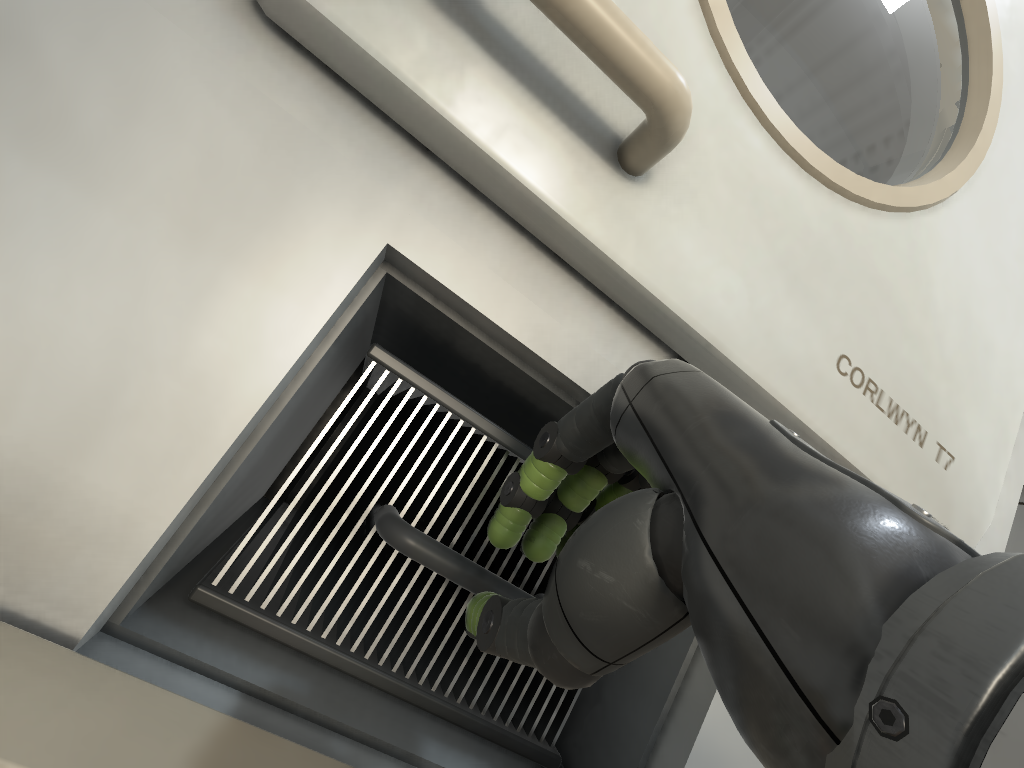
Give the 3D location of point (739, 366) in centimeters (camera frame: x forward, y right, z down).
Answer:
(20.3, 10.2, -0.8)

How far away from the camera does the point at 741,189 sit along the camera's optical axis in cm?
20.8

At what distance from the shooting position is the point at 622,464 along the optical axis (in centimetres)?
17.2

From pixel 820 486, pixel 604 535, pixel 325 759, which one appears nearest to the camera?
pixel 820 486

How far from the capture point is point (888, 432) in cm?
23.1

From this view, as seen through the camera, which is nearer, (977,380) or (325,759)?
(325,759)

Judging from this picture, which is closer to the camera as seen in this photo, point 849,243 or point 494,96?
point 494,96

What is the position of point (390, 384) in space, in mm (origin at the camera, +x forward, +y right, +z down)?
(289, -78, 0)

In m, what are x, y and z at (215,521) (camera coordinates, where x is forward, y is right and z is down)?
(0.218, -0.143, 0.066)

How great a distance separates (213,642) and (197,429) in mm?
93

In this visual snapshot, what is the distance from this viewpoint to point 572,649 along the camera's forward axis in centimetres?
10.5

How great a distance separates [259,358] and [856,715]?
0.177 m

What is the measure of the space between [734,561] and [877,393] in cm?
21.8

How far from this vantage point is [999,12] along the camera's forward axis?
291mm

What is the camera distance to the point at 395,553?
23.1 centimetres

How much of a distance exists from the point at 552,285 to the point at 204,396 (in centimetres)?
14.1

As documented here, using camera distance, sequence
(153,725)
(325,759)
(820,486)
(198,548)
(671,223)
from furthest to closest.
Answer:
(198,548), (671,223), (325,759), (153,725), (820,486)

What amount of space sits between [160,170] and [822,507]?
0.211 meters

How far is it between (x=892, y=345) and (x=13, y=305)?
0.366 m

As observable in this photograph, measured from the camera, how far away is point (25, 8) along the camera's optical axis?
0.480ft

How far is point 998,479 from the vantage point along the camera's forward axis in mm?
259

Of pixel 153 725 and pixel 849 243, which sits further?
pixel 849 243

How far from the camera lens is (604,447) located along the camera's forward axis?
16.0cm
